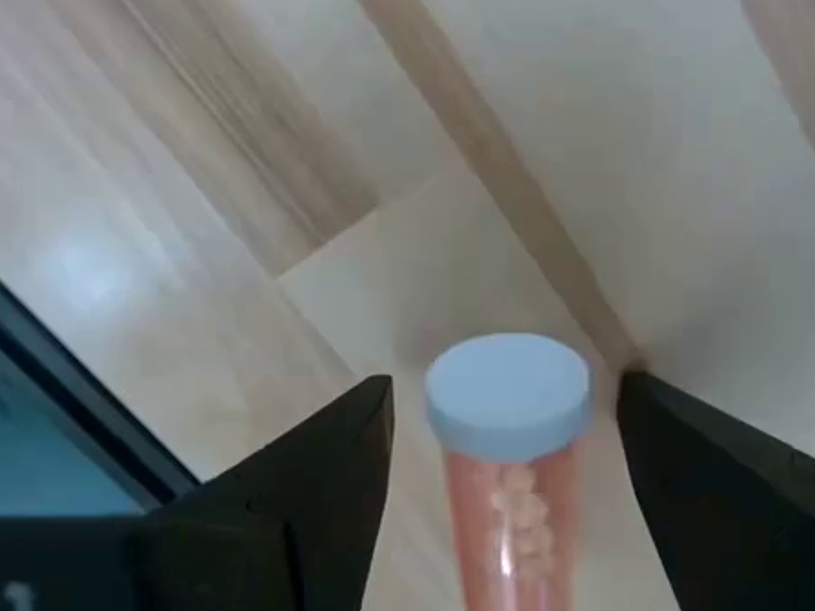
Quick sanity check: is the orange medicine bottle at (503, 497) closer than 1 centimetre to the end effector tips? no
